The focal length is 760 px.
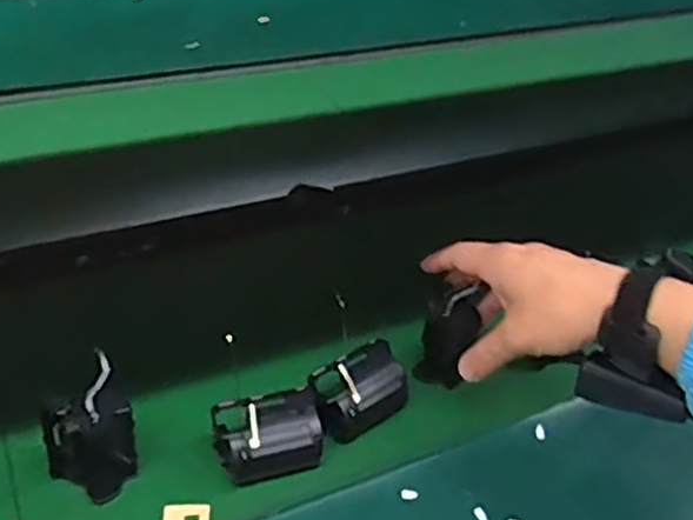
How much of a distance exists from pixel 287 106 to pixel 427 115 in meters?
0.186

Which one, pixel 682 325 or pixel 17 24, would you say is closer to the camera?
pixel 682 325

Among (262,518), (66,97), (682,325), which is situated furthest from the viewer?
(66,97)

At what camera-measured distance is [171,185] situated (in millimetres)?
929

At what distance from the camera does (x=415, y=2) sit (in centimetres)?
118.2

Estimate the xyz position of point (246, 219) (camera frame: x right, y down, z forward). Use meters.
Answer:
(-0.100, -0.041, 0.763)

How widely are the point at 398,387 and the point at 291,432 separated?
8.7 cm

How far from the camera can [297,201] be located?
778mm

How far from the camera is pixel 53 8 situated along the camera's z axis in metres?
1.154

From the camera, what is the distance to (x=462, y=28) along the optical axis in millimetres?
1193

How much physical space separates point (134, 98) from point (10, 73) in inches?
9.59

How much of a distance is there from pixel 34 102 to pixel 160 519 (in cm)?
61.4

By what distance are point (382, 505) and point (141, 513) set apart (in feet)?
0.514

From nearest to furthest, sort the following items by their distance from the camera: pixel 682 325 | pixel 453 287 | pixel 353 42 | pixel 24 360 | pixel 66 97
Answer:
pixel 682 325
pixel 453 287
pixel 24 360
pixel 66 97
pixel 353 42

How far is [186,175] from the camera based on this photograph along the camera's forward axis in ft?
3.074

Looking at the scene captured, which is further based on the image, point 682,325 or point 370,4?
point 370,4

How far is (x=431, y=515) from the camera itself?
1.637 feet

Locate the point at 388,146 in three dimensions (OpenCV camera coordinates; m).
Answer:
(0.054, -0.146, 0.978)

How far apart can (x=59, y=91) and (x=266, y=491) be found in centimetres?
63.8

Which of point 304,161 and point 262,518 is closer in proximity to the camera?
point 262,518

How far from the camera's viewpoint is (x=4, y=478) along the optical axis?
1.662ft

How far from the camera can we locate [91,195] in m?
0.880

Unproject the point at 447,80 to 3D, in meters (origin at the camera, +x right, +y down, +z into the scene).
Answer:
(0.155, -0.275, 1.167)
